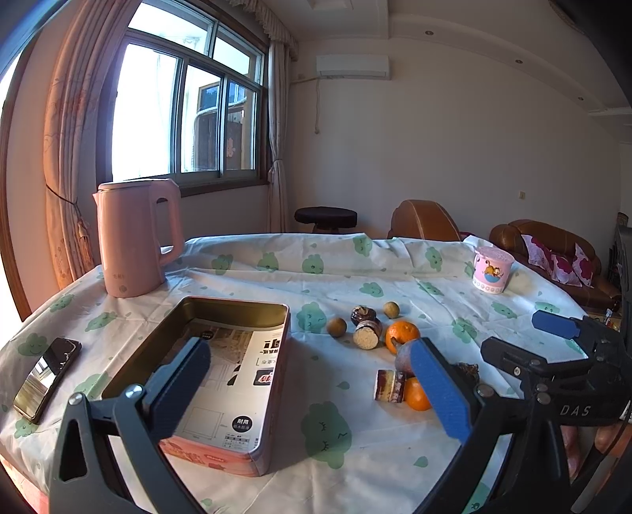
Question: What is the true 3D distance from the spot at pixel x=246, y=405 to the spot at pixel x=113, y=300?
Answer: Approx. 0.353 m

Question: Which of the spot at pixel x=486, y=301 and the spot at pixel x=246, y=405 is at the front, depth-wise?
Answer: The spot at pixel x=246, y=405

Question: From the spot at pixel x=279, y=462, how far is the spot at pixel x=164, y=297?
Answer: Approx. 0.342 m

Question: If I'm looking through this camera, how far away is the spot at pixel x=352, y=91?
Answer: Approx. 2.064 m

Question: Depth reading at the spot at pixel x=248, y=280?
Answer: Approx. 0.447 m

